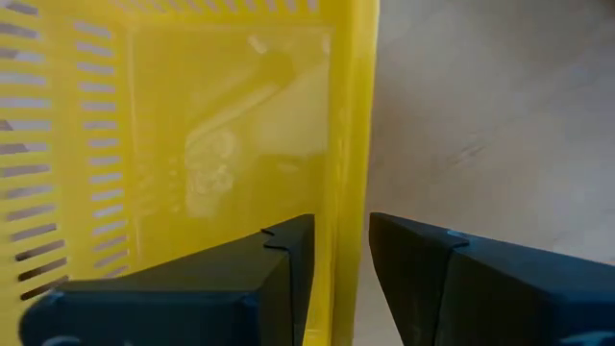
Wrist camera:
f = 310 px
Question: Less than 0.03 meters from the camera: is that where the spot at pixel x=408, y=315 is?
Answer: no

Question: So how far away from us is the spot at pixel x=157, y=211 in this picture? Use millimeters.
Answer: Its depth is about 148 millimeters.

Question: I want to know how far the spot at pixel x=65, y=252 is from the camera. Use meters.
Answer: Looks like 0.126 meters.

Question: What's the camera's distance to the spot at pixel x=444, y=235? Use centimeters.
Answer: The camera is 6.7 centimeters from the spot at pixel x=444, y=235.

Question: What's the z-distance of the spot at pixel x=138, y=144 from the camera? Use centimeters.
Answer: 14.4 centimeters.

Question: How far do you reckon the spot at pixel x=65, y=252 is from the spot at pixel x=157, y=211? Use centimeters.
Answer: Roughly 3.8 centimeters.

